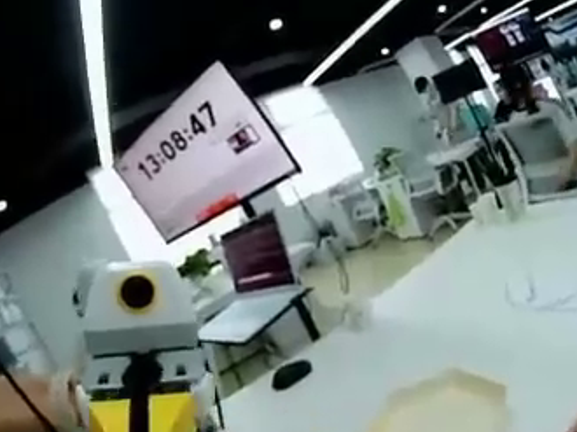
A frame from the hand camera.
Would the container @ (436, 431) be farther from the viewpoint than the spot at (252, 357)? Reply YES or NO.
NO.
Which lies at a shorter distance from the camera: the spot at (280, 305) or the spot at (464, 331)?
spot at (464, 331)
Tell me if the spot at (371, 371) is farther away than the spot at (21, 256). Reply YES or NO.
NO.
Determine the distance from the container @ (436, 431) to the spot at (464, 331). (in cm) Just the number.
26
